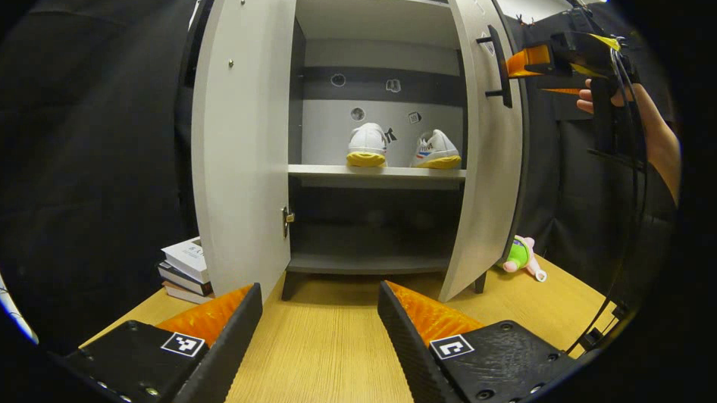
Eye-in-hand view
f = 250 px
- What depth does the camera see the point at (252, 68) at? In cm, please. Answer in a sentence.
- I'd say 22.1 cm.
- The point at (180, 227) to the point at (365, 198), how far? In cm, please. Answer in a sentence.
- That's roughly 71.2 cm.
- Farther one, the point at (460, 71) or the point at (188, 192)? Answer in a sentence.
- That would be the point at (188, 192).
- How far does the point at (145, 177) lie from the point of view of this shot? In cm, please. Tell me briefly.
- 57.2 cm or so.
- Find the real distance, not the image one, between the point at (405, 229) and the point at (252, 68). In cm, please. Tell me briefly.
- Roughly 61.7 cm in a straight line.
